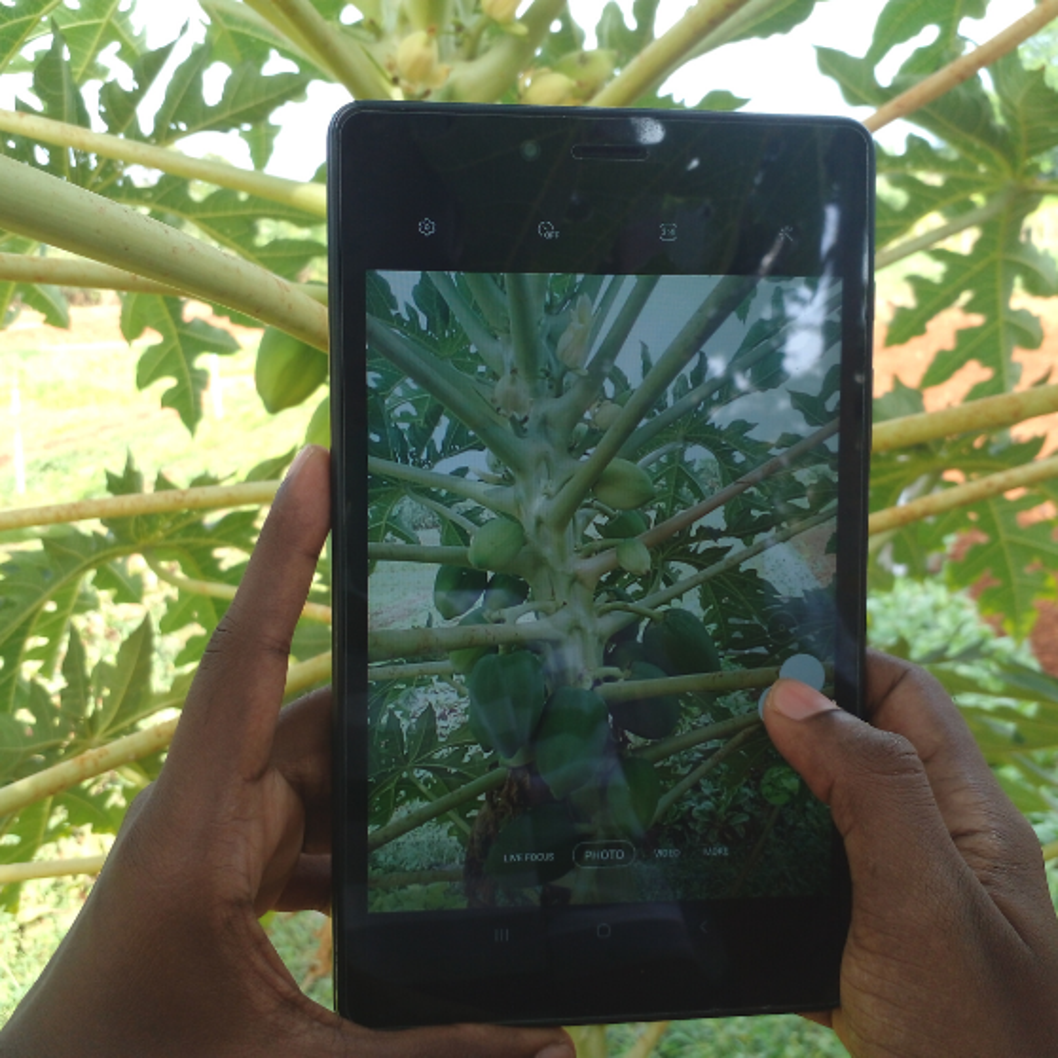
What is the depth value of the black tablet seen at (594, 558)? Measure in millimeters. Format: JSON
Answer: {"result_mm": 396}
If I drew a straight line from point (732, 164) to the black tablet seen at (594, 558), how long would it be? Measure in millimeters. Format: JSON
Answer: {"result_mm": 96}
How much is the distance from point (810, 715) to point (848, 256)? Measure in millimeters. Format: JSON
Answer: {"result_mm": 107}
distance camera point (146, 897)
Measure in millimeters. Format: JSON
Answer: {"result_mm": 353}
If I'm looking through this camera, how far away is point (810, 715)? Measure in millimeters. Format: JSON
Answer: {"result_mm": 385}
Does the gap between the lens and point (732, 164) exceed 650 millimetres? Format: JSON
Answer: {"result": false}
